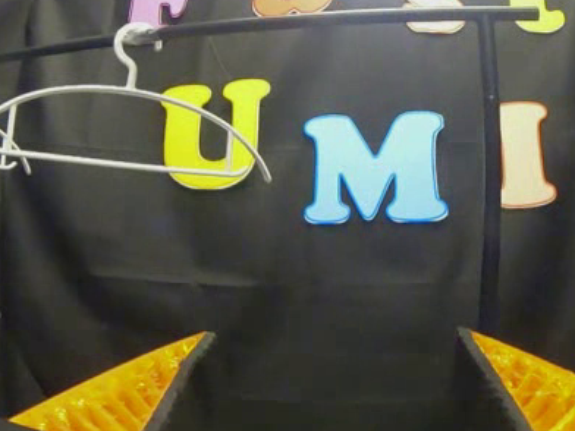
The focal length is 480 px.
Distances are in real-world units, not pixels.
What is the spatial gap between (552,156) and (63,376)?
139.7 cm

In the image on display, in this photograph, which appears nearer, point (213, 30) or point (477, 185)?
point (213, 30)

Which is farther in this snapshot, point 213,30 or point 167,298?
point 167,298

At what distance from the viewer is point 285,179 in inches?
44.11

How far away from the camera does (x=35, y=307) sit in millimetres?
1095

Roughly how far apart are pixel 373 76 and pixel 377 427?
0.990 metres

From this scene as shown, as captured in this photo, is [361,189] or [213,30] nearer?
[213,30]

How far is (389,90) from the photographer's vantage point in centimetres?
110.0

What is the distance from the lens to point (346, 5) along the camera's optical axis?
1124mm

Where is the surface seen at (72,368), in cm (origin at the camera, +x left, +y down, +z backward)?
(55.7, 46.7, -107.1)

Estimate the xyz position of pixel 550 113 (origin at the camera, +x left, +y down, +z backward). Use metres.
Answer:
(-0.660, -0.272, -1.018)

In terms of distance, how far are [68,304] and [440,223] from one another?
94.7 centimetres

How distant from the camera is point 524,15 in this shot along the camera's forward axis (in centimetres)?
38.8

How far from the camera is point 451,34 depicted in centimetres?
107.3

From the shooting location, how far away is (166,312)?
107.8cm

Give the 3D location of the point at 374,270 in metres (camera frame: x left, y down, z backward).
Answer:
(-0.198, 0.148, -1.067)

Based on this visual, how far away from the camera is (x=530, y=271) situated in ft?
3.329

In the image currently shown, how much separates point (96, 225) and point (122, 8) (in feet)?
2.409

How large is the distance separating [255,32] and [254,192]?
492 millimetres

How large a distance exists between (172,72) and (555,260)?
1140 mm

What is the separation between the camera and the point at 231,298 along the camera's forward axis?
1080mm
